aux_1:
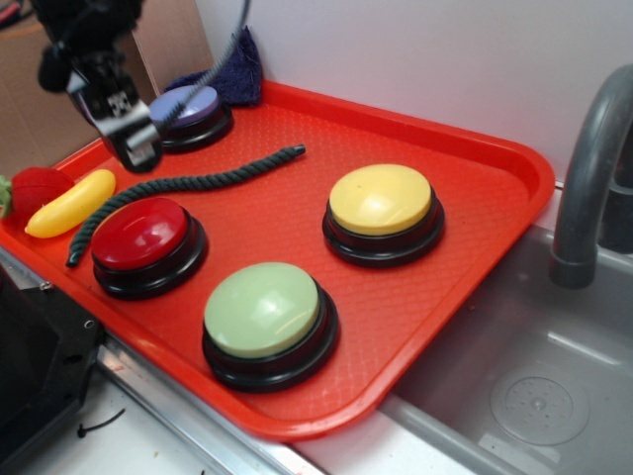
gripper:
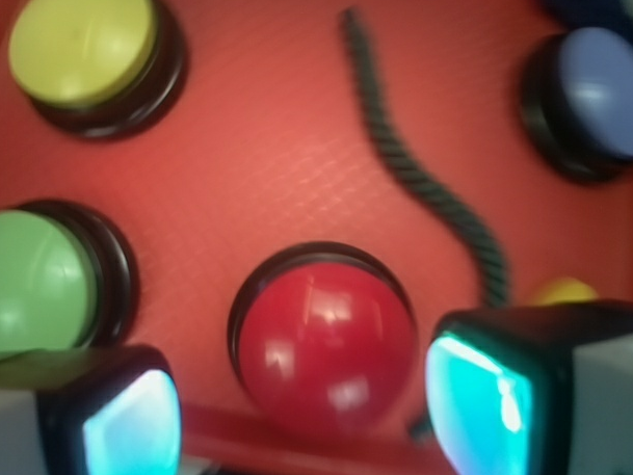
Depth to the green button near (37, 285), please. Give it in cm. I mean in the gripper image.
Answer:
The green button near (37, 285) sits about 12.7 cm away.
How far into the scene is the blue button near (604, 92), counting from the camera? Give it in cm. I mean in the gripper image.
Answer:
The camera is 15.9 cm from the blue button near (604, 92).
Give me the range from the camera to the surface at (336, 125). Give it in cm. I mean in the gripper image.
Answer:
About 17.5 cm.
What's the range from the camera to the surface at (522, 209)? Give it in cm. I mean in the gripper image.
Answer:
The surface at (522, 209) sits about 18.0 cm away.
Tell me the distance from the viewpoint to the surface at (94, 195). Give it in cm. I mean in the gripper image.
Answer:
16.4 cm from the camera.
